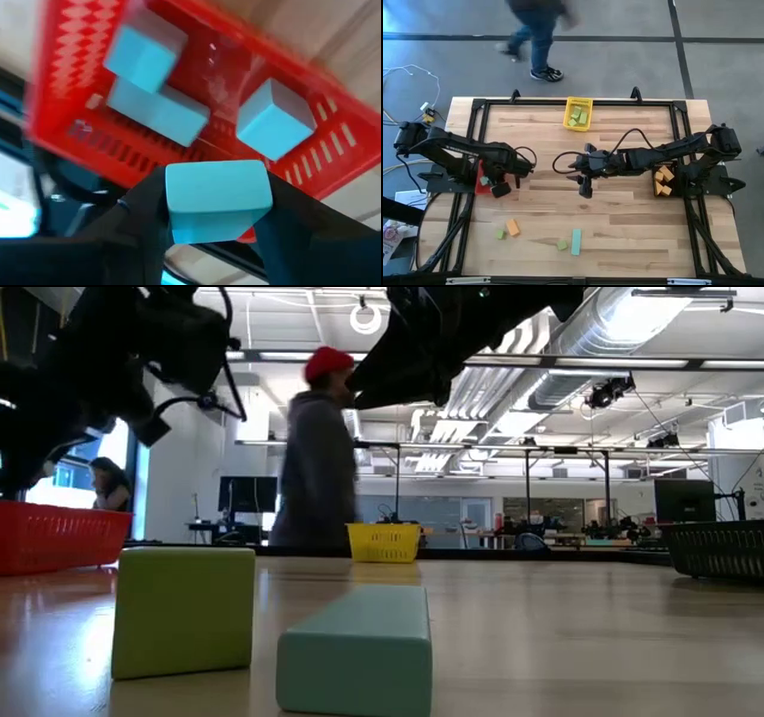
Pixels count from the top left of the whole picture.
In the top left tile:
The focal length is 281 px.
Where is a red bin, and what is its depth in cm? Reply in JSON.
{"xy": [337, 117], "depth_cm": 14.3}
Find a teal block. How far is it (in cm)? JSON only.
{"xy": [216, 193], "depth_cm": 8.0}
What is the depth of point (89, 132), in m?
0.18
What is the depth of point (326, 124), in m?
0.15
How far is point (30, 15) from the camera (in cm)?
17.7
